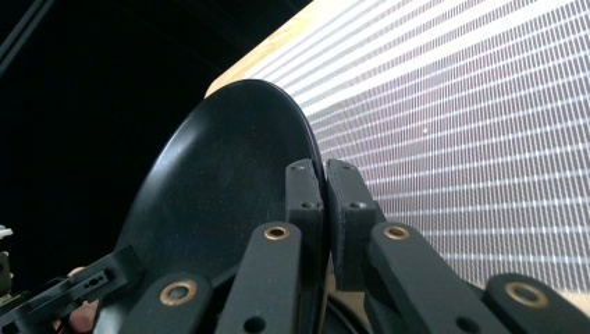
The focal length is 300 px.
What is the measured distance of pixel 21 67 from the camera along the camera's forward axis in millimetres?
943

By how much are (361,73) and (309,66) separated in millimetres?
93

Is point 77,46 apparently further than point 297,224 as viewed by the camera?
Yes

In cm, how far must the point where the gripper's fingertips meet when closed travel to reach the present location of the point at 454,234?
9.7

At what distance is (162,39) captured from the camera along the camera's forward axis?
4.017 feet

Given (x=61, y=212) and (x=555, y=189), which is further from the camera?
(x=61, y=212)

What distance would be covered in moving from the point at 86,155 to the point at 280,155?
46.89 inches

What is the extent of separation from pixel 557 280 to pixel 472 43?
0.150 m

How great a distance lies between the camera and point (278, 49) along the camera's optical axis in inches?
17.28

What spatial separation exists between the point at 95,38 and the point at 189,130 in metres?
1.124

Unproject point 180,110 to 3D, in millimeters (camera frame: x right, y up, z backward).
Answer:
(-495, 243, -1309)

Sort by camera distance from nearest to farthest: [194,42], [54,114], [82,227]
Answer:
[54,114] → [82,227] → [194,42]

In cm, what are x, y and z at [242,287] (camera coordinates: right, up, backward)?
(-0.9, -2.2, -5.5)

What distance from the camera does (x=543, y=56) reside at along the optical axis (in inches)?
6.48

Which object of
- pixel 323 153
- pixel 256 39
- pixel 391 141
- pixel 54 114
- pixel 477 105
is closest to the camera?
pixel 477 105

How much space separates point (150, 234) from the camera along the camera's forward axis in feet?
0.739

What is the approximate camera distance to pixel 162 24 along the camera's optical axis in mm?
1249

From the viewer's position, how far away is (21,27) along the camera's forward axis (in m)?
0.927

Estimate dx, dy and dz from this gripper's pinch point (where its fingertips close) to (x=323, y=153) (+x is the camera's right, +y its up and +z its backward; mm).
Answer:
(17, 18, -159)

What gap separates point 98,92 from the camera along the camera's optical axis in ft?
3.568

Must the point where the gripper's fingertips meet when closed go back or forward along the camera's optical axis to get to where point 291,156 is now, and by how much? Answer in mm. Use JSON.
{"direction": "forward", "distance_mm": 36}

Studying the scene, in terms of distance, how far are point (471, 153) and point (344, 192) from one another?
0.416ft

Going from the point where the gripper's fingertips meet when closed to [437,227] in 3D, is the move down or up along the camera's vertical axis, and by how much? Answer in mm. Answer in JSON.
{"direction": "down", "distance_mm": 28}

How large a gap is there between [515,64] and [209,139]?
199 mm

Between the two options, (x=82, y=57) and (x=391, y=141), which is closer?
(x=391, y=141)

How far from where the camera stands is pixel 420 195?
0.609 feet

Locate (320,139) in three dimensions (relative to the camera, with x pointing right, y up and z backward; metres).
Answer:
(0.025, 0.025, -0.283)
